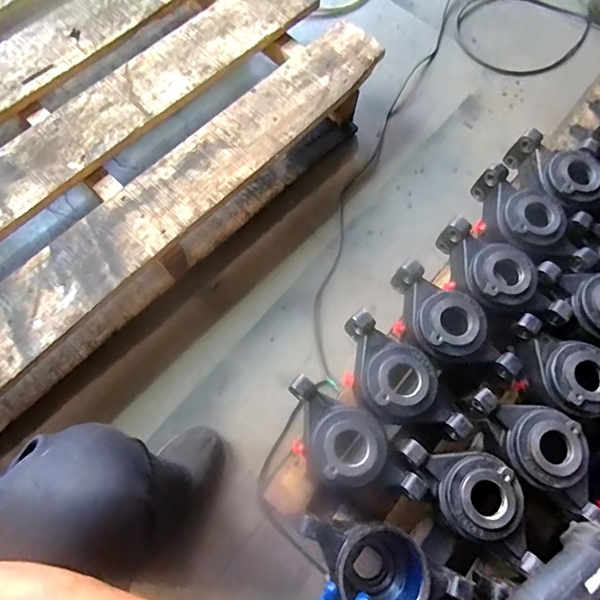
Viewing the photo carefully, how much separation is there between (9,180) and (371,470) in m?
0.779

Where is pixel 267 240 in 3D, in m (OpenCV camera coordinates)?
(-0.067, -0.121, 0.903)

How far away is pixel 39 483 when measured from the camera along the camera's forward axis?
31.8 cm

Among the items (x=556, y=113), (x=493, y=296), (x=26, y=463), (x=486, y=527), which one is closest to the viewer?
(x=26, y=463)

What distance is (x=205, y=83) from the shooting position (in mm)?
880

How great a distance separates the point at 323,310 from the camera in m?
0.859

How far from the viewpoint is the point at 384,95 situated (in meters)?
1.025

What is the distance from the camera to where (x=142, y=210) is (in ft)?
2.515

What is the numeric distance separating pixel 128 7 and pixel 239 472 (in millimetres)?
968

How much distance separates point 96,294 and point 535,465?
701 millimetres

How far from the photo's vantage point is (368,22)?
1.098m

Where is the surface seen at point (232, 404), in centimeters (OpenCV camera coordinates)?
(-12.4, 19.1, 80.5)

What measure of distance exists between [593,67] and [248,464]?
1199mm

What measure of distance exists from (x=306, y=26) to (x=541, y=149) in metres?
0.651

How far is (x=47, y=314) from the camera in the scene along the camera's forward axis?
70.3 cm

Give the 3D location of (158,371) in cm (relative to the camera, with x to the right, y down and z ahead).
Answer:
(-27.0, 13.6, 84.3)

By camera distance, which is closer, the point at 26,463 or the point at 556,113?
the point at 26,463

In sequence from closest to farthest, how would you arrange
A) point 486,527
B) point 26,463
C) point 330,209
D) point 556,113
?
point 26,463
point 486,527
point 330,209
point 556,113

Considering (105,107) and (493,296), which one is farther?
(105,107)

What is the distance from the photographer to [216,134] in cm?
82.9

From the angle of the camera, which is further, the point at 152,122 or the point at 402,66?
the point at 402,66

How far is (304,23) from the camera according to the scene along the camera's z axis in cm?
107.5

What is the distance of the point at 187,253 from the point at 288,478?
1.485 ft
